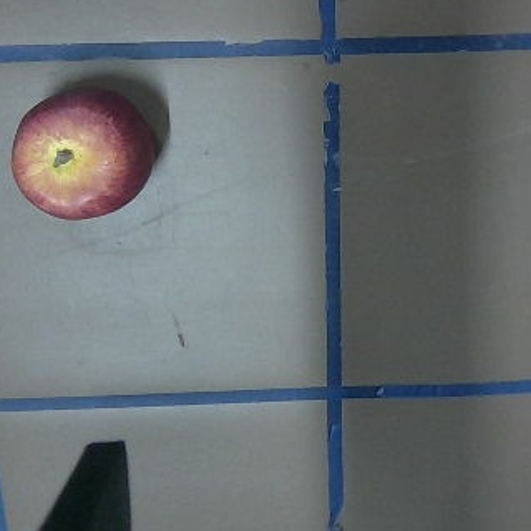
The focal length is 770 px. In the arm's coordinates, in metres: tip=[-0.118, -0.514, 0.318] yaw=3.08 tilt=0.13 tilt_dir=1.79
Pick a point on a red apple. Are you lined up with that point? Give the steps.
Red apple: pixel (85, 150)
Spot straight below the gripper: (302, 148)
Gap right in the picture ≈ -0.119 m
Gap up in the picture ≈ 0.014 m
Picture right, in the arm's axes = (cos(yaw), sin(yaw)) = (cos(3.08), sin(3.08)) = (-0.998, 0.062)
Picture up, in the arm's axes = (-sin(yaw), cos(yaw)) = (-0.062, -0.998)
Move = gap right × picture right + gap up × picture up = -0.119 × (-0.998, 0.062) + 0.014 × (-0.062, -0.998) = (0.118, -0.021) m
Goal = tip + move = (-0.118, -0.514) + (0.118, -0.021) = (0.000, -0.535) m
Length of the move = √(0.118² + (-0.021)²) = 0.120 m
Lined up (within 0.02 m)? 0.120 ≥ 0.02, so no
